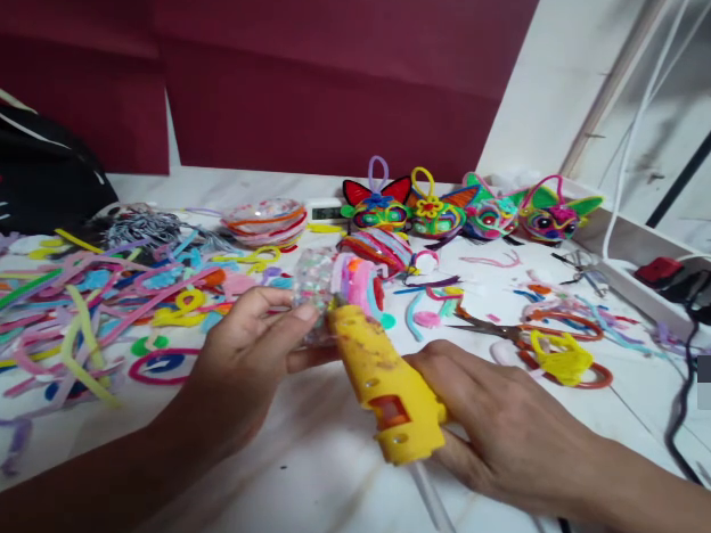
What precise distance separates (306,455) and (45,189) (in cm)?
53.0

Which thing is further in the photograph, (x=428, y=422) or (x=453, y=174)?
(x=453, y=174)

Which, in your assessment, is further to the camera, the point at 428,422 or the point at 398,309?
the point at 398,309

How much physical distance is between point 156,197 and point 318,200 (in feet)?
0.884

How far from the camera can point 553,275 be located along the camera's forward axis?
0.490 meters

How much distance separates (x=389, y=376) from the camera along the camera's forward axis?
0.182 metres

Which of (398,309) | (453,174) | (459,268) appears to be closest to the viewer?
(398,309)

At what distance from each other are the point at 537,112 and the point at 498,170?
13.6 centimetres

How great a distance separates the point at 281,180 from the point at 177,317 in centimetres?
35.5

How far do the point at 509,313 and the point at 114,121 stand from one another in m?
0.688

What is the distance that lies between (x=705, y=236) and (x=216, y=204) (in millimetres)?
1102

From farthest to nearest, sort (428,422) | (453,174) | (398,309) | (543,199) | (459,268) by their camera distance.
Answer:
(453,174)
(543,199)
(459,268)
(398,309)
(428,422)

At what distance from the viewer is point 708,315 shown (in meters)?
0.360

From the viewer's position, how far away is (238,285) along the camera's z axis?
0.400 m

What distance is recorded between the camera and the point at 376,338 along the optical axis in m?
0.201

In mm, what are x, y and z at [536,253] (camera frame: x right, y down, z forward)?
(290, -27, 549)

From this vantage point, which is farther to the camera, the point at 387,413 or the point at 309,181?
the point at 309,181

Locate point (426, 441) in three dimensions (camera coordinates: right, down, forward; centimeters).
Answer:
(3.2, 10.2, 16.1)

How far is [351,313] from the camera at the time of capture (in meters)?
0.212

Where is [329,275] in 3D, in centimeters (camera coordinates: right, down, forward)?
(-1.7, 0.8, 24.3)

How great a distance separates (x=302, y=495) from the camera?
229mm

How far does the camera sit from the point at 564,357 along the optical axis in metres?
0.310

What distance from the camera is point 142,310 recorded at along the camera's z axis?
34.5 cm
